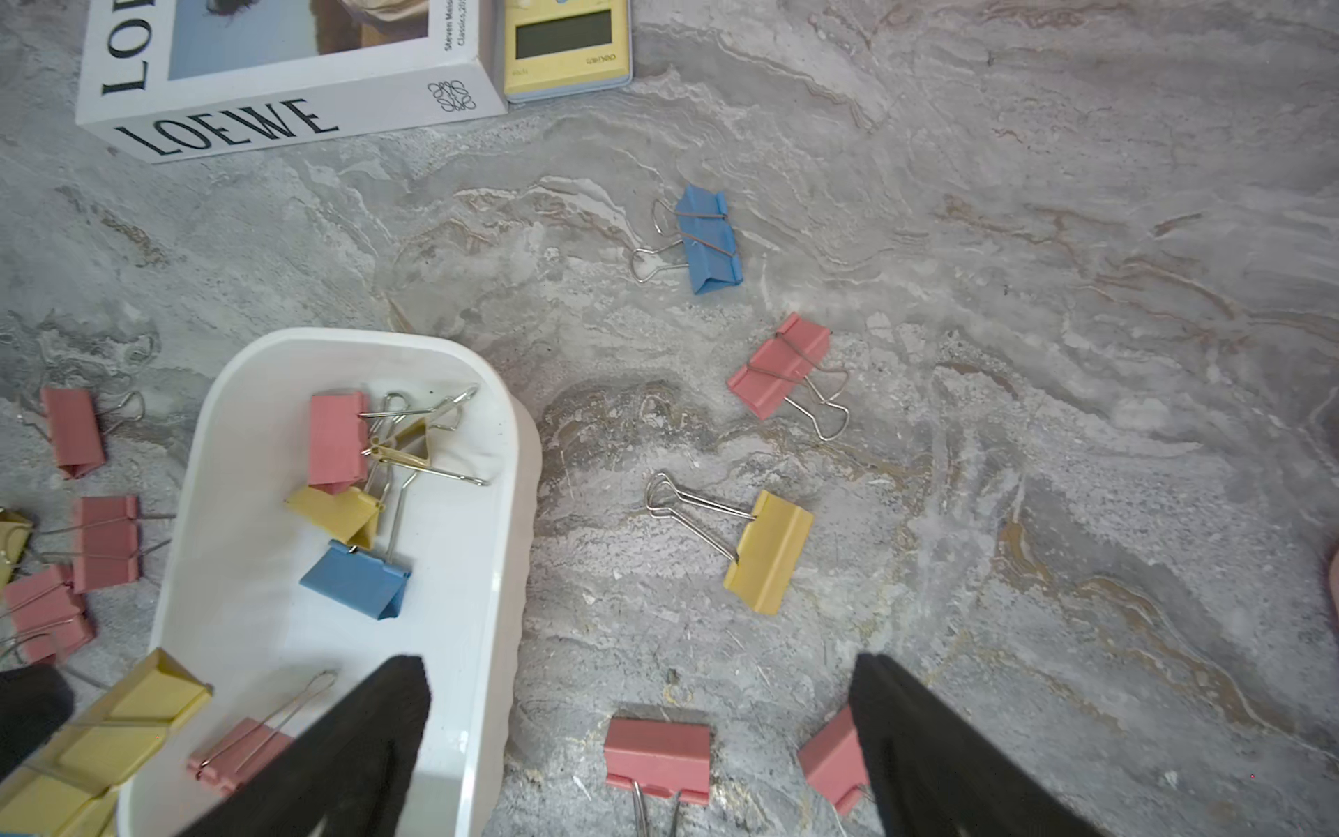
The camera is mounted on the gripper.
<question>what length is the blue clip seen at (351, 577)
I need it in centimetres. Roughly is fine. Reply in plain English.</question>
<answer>Best guess, 5 cm.</answer>
